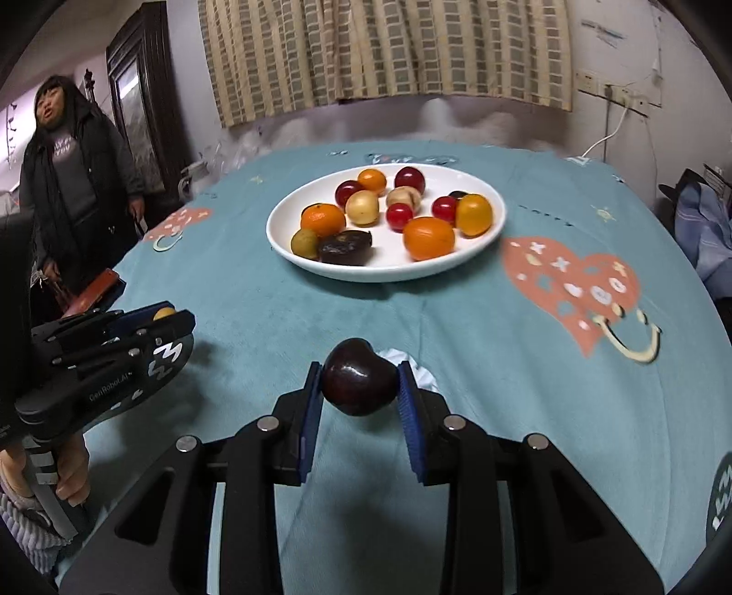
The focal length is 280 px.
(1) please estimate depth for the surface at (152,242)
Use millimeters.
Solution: 379 millimeters, roughly.
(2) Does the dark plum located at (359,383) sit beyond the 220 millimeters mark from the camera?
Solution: no
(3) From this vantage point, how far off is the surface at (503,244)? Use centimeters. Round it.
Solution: The depth is 25 centimeters.
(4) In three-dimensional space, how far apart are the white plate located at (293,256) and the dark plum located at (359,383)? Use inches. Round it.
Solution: About 6 inches apart.
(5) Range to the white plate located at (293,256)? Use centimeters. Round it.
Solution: Looks like 22 centimeters.
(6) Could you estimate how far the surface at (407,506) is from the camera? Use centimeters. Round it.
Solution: Maybe 11 centimeters.
